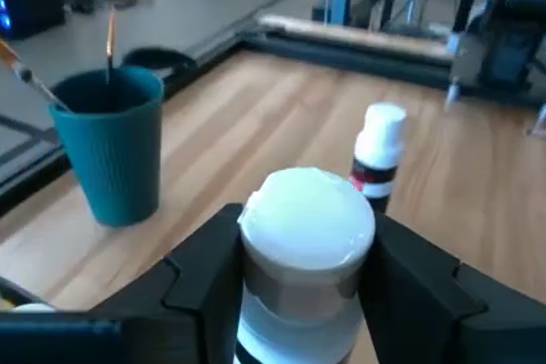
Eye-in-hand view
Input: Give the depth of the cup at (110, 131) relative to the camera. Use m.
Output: 0.282 meters
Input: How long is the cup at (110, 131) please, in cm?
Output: 11.6 centimeters
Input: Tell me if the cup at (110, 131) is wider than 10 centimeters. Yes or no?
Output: no
